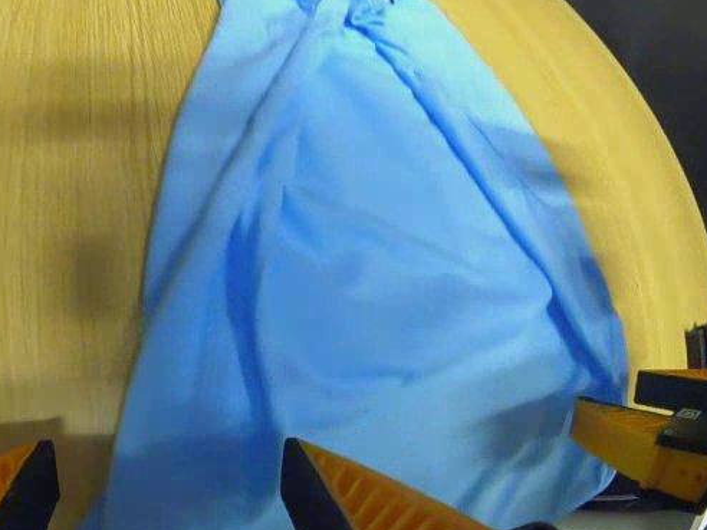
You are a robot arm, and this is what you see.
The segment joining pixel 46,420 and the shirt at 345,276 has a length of 4.9 in.
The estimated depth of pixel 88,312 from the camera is 5.3 in.
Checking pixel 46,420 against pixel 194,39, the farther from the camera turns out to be pixel 194,39.
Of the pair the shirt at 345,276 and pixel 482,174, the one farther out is pixel 482,174.
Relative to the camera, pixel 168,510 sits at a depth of 4.9 in.
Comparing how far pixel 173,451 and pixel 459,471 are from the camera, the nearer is pixel 173,451.
